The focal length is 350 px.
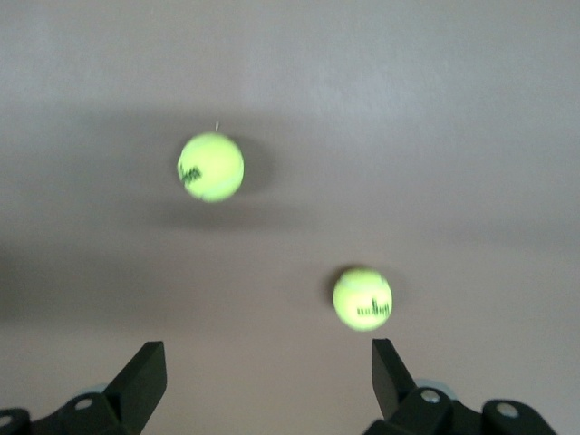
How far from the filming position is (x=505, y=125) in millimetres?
389

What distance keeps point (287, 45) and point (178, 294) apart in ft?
1.055

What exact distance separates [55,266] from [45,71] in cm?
22.9

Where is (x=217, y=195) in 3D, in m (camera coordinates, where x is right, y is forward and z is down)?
(-0.076, 0.358, -0.024)

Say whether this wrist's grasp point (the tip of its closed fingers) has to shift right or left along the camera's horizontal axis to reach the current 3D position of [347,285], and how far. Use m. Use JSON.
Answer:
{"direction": "right", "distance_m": 0.074}

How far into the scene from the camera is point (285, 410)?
50.5cm

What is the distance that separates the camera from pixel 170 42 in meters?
0.363

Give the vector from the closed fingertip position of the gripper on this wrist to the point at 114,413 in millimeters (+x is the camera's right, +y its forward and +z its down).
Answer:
(-44, -56, 1)

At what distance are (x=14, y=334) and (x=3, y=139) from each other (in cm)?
25.9

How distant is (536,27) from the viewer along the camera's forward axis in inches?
14.21

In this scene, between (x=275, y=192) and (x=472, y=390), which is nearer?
(x=275, y=192)

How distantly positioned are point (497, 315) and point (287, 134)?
363 mm

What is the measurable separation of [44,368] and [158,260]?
23.8cm

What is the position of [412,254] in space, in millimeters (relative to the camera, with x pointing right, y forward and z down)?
(150, 435, 44)

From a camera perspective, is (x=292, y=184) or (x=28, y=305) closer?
(x=292, y=184)

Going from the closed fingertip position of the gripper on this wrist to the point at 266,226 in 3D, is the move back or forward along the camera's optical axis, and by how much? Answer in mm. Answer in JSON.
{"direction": "forward", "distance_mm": 258}

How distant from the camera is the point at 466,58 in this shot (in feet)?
1.210

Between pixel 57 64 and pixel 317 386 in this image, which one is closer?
pixel 57 64

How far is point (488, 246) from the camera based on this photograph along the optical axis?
432 mm

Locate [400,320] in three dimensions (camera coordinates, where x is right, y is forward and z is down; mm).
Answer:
(143, 462, 134)

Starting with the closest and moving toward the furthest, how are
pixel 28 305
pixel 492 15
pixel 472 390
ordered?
1. pixel 492 15
2. pixel 28 305
3. pixel 472 390

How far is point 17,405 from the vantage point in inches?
19.43

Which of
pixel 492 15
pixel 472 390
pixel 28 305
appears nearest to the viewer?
pixel 492 15

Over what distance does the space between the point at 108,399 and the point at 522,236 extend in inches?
18.44

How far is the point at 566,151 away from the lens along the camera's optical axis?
39.8 cm

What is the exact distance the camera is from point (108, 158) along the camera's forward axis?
1.301 feet

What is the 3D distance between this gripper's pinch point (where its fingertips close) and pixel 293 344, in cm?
32.7
